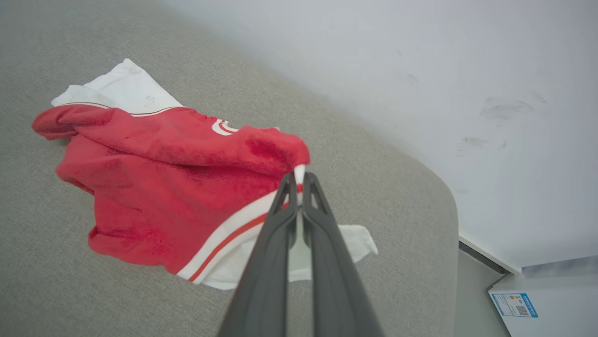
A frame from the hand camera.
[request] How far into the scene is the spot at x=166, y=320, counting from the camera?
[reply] about 0.227 metres
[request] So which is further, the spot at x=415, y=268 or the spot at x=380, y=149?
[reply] the spot at x=380, y=149
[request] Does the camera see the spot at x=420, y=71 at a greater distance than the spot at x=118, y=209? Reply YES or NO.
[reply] YES
